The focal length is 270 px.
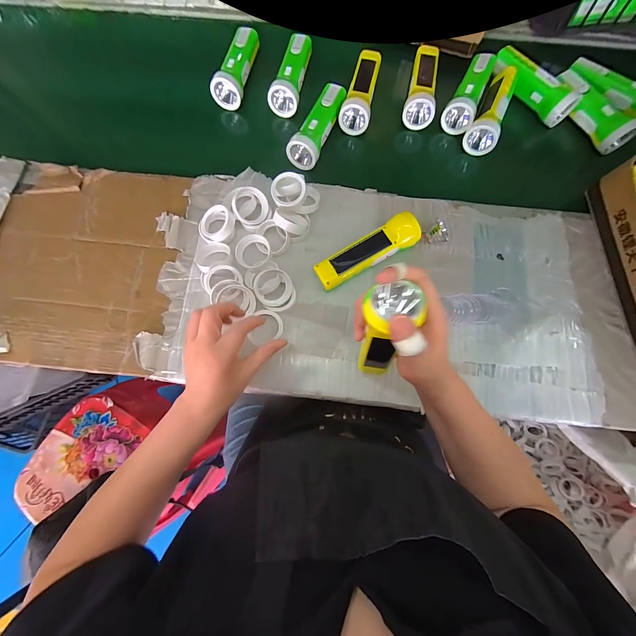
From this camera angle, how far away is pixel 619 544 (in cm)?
52.5

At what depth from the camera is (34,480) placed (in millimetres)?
541

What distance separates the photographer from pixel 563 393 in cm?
37.3

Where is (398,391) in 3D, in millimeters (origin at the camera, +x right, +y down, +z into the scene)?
(112, 102, 383)

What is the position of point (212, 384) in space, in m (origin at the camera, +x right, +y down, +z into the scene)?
(-0.116, 0.073, 0.300)

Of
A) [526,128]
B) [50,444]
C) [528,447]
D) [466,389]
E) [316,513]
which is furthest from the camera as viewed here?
[528,447]

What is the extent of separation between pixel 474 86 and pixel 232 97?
0.392 m

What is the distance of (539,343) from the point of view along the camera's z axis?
0.392 meters

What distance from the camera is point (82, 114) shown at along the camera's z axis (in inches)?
27.21

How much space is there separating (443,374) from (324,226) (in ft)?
0.948

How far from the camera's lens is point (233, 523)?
0.697 feet

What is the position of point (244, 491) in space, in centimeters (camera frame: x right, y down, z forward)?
(-6.4, 15.1, 23.8)

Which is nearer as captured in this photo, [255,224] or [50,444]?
[255,224]

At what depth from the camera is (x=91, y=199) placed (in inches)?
17.34

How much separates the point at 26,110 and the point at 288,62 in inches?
27.25

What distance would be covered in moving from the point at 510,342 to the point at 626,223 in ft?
0.689

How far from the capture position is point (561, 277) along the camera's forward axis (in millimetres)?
404

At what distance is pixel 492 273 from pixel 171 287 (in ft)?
1.604

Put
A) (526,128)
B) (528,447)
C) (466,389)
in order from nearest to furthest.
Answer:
(466,389)
(526,128)
(528,447)

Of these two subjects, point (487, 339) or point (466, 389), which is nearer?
point (466, 389)

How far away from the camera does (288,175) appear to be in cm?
39.4

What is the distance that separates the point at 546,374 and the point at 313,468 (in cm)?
34.9

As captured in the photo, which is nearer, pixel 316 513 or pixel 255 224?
pixel 316 513
